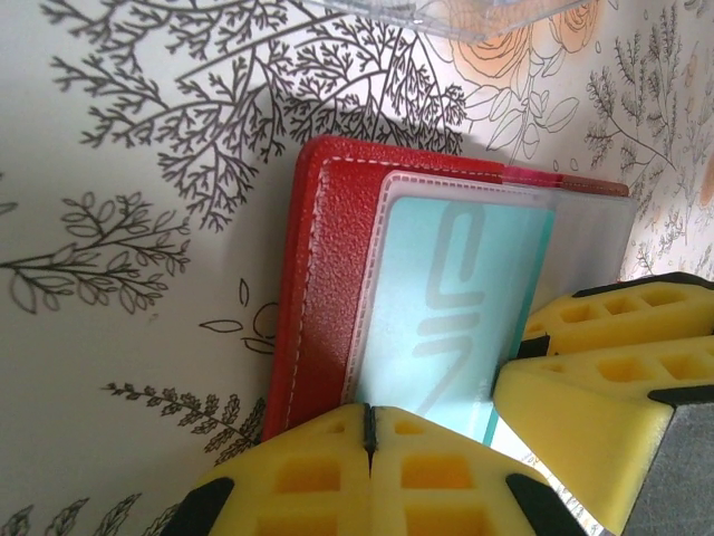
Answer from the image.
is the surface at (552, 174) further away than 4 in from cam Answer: Yes.
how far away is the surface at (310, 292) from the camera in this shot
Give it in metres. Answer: I'd estimate 0.074 m.
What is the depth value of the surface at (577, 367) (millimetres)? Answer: Its depth is about 107 mm.
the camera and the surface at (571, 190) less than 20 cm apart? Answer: Yes.
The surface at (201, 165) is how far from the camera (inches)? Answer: I'd say 2.6 in.
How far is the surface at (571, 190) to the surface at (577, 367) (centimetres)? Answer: ~5.5 cm
